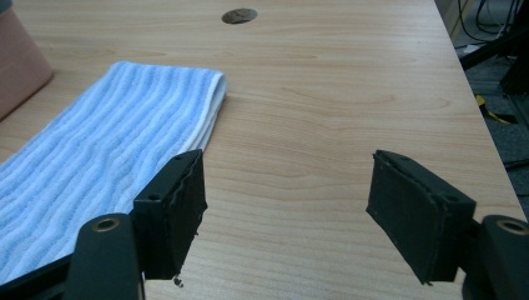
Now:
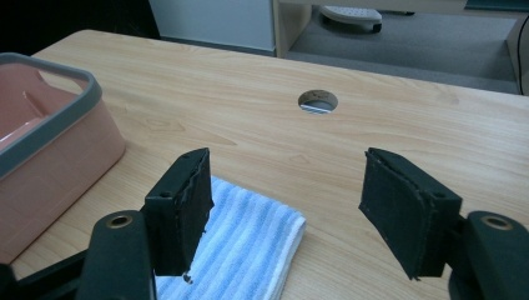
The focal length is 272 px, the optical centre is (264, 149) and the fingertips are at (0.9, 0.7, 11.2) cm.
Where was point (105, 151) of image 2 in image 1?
[29, 69]
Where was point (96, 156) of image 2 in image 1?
[20, 72]
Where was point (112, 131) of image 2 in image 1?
[34, 50]
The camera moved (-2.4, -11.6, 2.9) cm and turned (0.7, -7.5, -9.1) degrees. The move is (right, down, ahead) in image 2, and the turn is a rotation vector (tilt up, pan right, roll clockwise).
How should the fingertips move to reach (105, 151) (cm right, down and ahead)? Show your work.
Match in image 1: (29, 69)
Lens distortion: small
Without the rotation = (29, 69) rotated by (-0.7, 7.5, 9.1) degrees = (99, 50)
Shift in y = 50 - 151 = -101 px
Pixels from centre = 50 - 149 = -99 px
Depth = (focal length * move down - pixels from centre * move ahead) / shift = (272 * (-11.6) - (-99) * 2.9) / (-101) = (-3155.2 - (-287.1)) / (-101) = -2868.1 / (-101) = 28.4 cm
Right of the camera = (x - centre x) * depth / focal length = (105 - 264) * 28.4 / 272 = -16.6 cm
Down from the camera = (y - centre y) * depth / focal length = (151 - 149) * 28.4 / 272 = 0.2 cm
From the fingertips = (right, down, depth) - fingertips = (-16.6, 0.2, 28.4) - (0.9, 0.7, 11.2) = (-17.5, -0.5, 17.2) cm
Between the fingers? no
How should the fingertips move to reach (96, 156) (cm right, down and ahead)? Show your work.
Match in image 1: (20, 72)
Lens distortion: small
Without the rotation = (20, 72) rotated by (-0.7, 7.5, 9.1) degrees = (91, 51)
Shift in y = 51 - 156 = -105 px
Pixels from centre = 51 - 149 = -98 px
Depth = (focal length * move down - pixels from centre * move ahead) / shift = (272 * (-11.6) - (-98) * 2.9) / (-105) = (-3155.2 - (-284.2)) / (-105) = -2871 / (-105) = 27.3 cm
Right of the camera = (x - centre x) * depth / focal length = (96 - 264) * 27.3 / 272 = -16.9 cm
Down from the camera = (y - centre y) * depth / focal length = (156 - 149) * 27.3 / 272 = 0.7 cm
From the fingertips = (right, down, depth) - fingertips = (-16.9, 0.7, 27.3) - (0.9, 0.7, 11.2) = (-17.8, 0.0, 16.1) cm
Between the fingers? no
